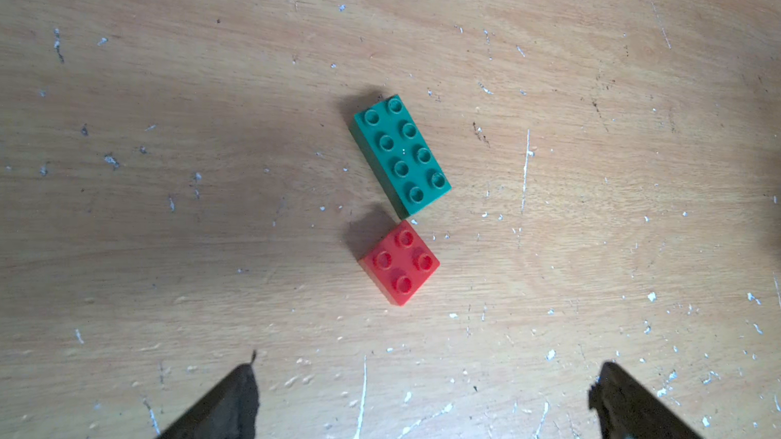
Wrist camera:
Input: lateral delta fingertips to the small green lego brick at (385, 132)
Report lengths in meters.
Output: That's 0.02 m left.
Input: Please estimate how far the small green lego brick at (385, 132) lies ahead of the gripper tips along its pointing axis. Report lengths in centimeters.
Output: Roughly 13 cm ahead of the tips.
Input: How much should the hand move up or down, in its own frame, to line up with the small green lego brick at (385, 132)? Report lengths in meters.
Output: It's 0.02 m up.
